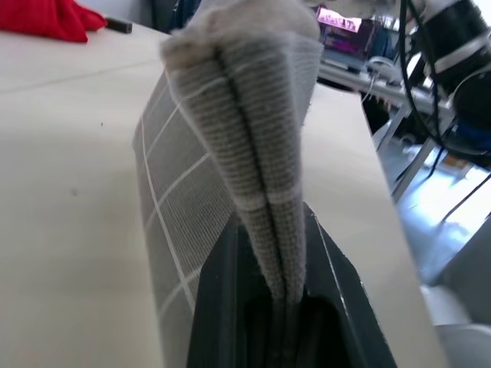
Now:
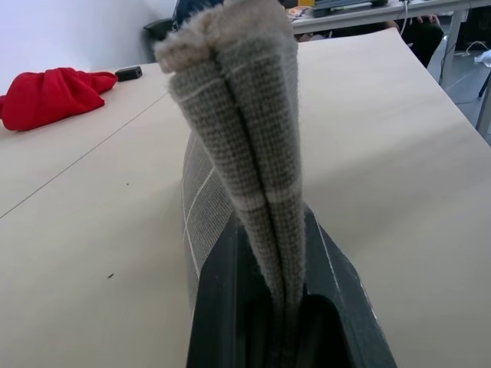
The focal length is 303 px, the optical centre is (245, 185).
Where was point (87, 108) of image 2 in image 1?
[68, 38]
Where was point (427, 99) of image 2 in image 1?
[364, 158]
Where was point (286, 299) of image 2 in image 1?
on the gripper
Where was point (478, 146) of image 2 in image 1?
[385, 202]
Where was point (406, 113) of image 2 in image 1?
[347, 162]
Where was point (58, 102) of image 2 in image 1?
[39, 17]
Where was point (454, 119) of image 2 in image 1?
[377, 179]
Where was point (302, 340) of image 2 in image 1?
on the gripper
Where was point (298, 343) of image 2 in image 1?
on the gripper
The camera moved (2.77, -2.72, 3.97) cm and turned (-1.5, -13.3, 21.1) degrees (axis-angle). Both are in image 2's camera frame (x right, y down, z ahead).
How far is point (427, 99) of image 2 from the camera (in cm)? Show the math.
Same point in image 1: (364, 158)
Lens distortion: small
Corrected for the turn = (364, 158) rotated by (1.5, 13.3, -21.1) degrees = (431, 86)
Disparity in y = 86 - 99 = -13 px
Pixels from centre = 86 - 185 = -99 px
Depth = (focal length * move down - pixels from centre * move ahead) / disparity = (303 * (-2.72) - (-99) * 3.97) / (-13) = (-824.16 - (-393.03)) / (-13) = -431.13 / (-13) = 33.2 cm
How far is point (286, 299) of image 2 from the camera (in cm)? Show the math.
Same point in image 1: it moves with the camera, so can't triangulate
Estimated depth ≈ 6.0 cm
